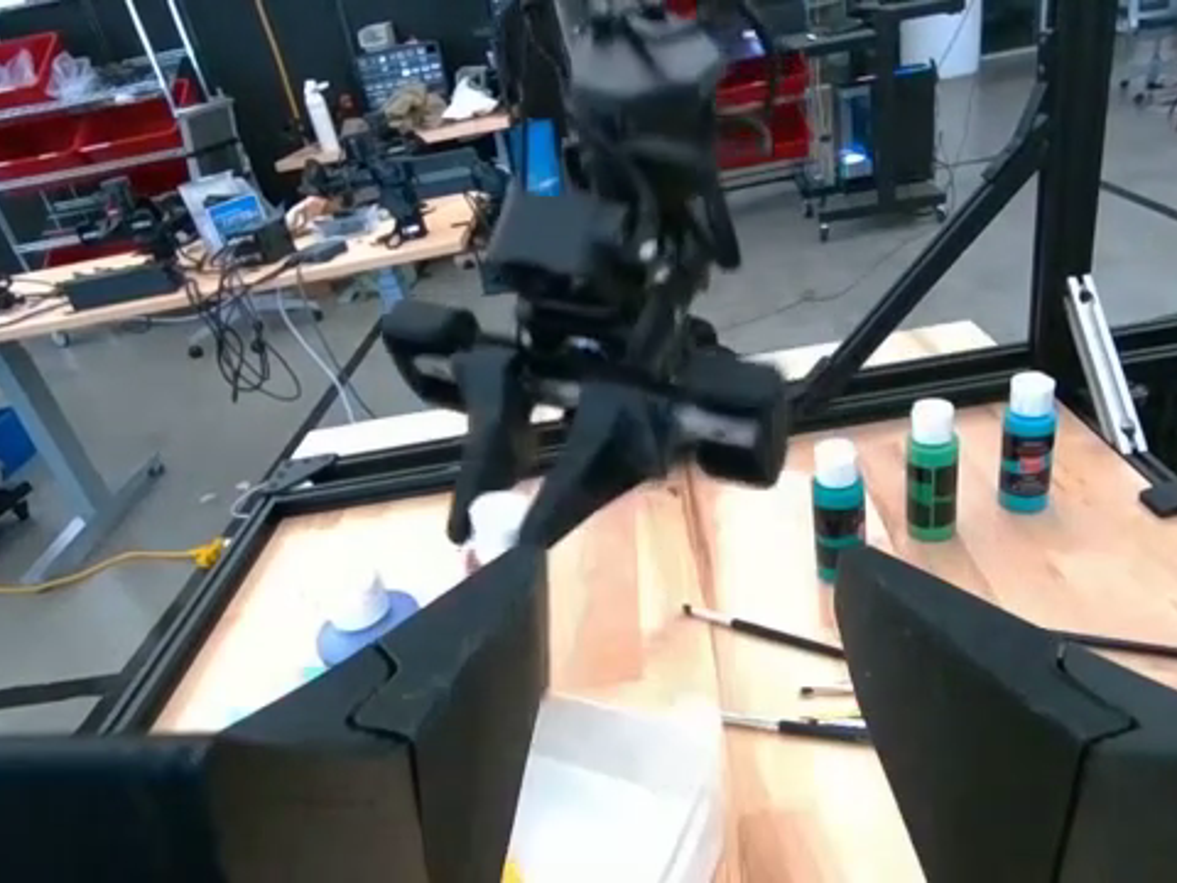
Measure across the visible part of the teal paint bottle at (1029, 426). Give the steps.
Physical span ≈ 10.2 cm
Opposite edges: (1023, 512), (1034, 372)
Span in the image = √((1034 − 1023)² + (512 − 372)²) = 140 px
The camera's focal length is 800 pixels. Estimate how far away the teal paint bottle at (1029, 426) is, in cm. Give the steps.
Distance = focal length × physical span / span in the image = 800 × 10.2 / 140 = 58.3 cm
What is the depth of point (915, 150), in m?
3.70
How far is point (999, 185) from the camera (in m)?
0.62
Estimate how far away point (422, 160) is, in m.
2.08
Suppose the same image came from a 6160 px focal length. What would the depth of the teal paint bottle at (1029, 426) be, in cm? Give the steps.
Distance = focal length × physical span / span in the image = 6160 × 10.2 / 140 = 448.8 cm
